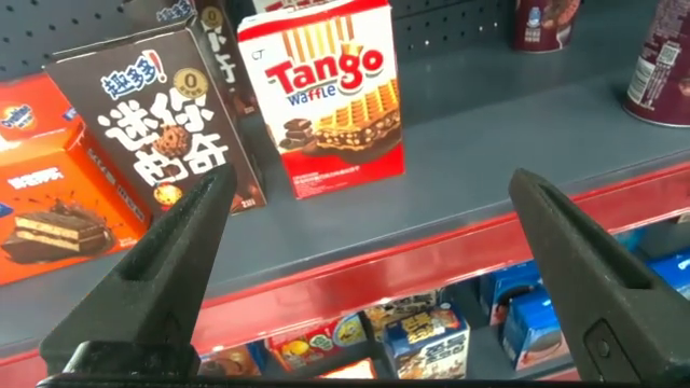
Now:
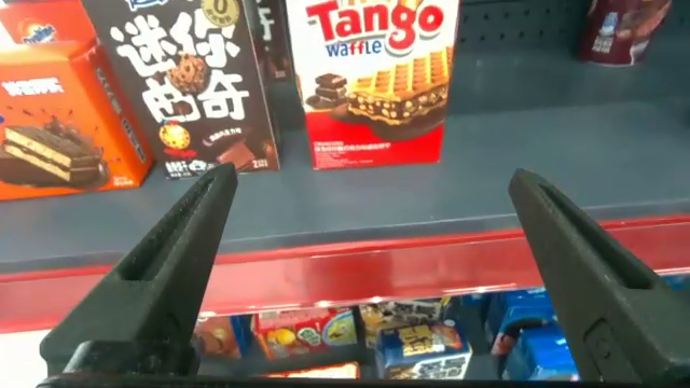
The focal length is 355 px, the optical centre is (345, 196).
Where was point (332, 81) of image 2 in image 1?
[299, 124]
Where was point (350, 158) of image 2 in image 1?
[327, 184]
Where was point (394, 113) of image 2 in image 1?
[357, 141]
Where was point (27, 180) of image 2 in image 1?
[40, 258]
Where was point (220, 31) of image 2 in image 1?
[194, 102]
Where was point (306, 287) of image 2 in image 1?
[311, 304]
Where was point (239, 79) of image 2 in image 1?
[217, 137]
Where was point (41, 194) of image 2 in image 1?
[54, 267]
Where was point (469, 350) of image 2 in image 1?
[467, 327]
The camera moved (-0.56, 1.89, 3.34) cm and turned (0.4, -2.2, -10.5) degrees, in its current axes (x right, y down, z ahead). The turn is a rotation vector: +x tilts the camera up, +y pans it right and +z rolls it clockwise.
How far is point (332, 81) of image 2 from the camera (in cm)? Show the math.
In image 1: (299, 124)
Lens distortion: small
Corrected for the turn = (299, 124) rotated by (-0.4, 2.2, 10.5) degrees = (326, 121)
Parallax in y = 121 - 81 = 40 px
Pixels from centre = 121 - 196 = -75 px
Depth = (focal length * move down - pixels from centre * move ahead) / parallax = (355 * 1.89 - (-75) * 3.34) / 40 = (670.95 - (-250.5)) / 40 = 921.45 / 40 = 23.0 cm
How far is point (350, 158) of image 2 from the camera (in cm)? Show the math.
In image 1: (327, 184)
Lens distortion: small
Corrected for the turn = (327, 184) rotated by (-0.4, 2.2, 10.5) degrees = (343, 185)
Parallax in y = 185 - 158 = 27 px
Pixels from centre = 185 - 196 = -11 px
Depth = (focal length * move down - pixels from centre * move ahead) / parallax = (355 * 1.89 - (-11) * 3.34) / 27 = (670.95 - (-36.74)) / 27 = 707.69 / 27 = 26.2 cm
